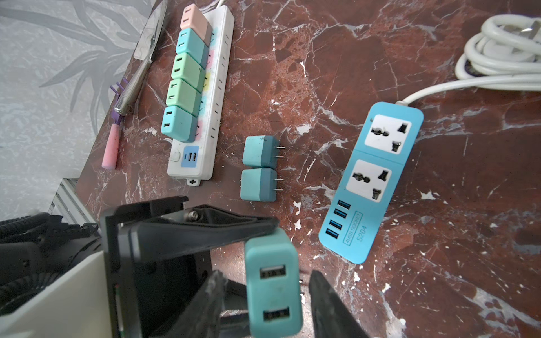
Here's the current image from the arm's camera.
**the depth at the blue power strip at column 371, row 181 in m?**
Approx. 0.198 metres

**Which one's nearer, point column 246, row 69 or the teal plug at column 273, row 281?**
The teal plug at column 273, row 281

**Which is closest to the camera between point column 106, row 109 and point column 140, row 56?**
Point column 140, row 56

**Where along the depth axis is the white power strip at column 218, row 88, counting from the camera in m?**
Approx. 0.333 metres

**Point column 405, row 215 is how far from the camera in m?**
Approx. 0.205 metres

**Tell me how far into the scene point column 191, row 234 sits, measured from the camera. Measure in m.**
Approx. 0.107 metres

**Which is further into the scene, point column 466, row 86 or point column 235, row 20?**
Point column 235, row 20

